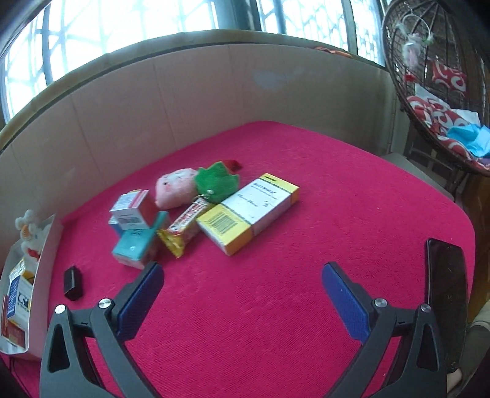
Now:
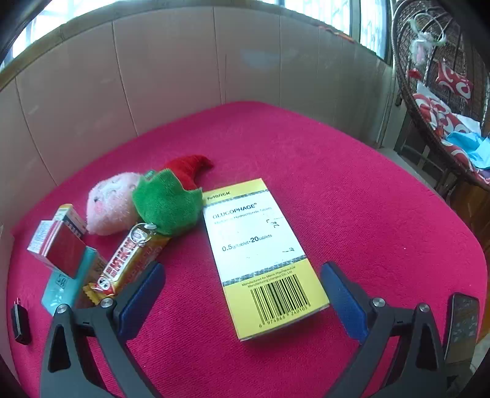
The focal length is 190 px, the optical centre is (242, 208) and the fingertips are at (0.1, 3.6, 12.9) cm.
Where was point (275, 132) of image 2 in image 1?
[284, 143]
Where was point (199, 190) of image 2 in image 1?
[238, 175]
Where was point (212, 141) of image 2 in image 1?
[238, 152]
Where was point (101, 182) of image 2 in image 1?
[165, 175]
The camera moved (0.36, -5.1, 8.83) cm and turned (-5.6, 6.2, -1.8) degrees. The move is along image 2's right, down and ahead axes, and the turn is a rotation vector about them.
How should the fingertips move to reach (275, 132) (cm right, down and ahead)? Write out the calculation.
In image 1: (284, 143)
Lens distortion: small
Without the rotation = (284, 143) rotated by (5.6, -6.2, 1.8) degrees = (266, 124)
Disparity in x = 266 - 275 = -9 px, too small to triangulate
Estimated depth ≈ 26.7 cm
Right of the camera ≈ 5.0 cm
Down from the camera ≈ -11.4 cm
Offset = (right, down, depth) - fingertips = (5.0, -11.4, 26.7) - (0.1, 3.6, 12.9) = (4.9, -15.0, 13.8) cm
Would closing now pinch that exact spot? no
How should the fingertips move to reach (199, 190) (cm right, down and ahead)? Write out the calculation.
In image 1: (238, 175)
Lens distortion: small
Without the rotation = (238, 175) rotated by (5.6, -6.2, 1.8) degrees = (218, 155)
Disparity in y = 155 - 190 = -35 px
Pixels from centre = 155 - 208 = -53 px
Depth = (focal length * move down - pixels from centre * move ahead) / disparity = (190 * (-5.1) - (-53) * 8.83) / (-35) = (-969 - (-467.99)) / (-35) = -501.01 / (-35) = 14.3 cm
Right of the camera = (x - centre x) * depth / focal length = (199 - 242) * 14.3 / 190 = -3.2 cm
Down from the camera = (y - centre y) * depth / focal length = (190 - 208) * 14.3 / 190 = -1.4 cm
Offset = (right, down, depth) - fingertips = (-3.2, -1.4, 14.3) - (0.1, 3.6, 12.9) = (-3.3, -5.0, 1.4) cm
Would closing now pinch that exact spot? no
